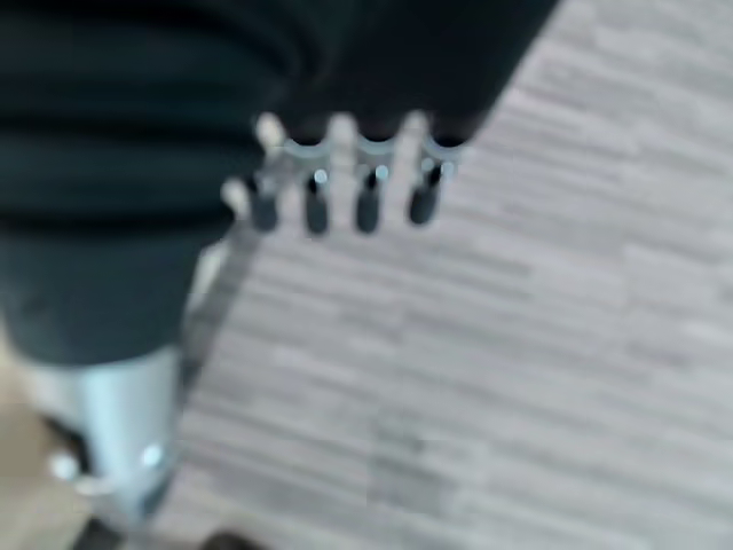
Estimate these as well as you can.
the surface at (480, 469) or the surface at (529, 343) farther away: The surface at (529, 343)
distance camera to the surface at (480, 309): 67.5 cm
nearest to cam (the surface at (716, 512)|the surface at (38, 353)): The surface at (38, 353)
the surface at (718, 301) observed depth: 69.1 cm
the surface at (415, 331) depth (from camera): 65.3 cm
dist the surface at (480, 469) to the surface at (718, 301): 58.7 cm
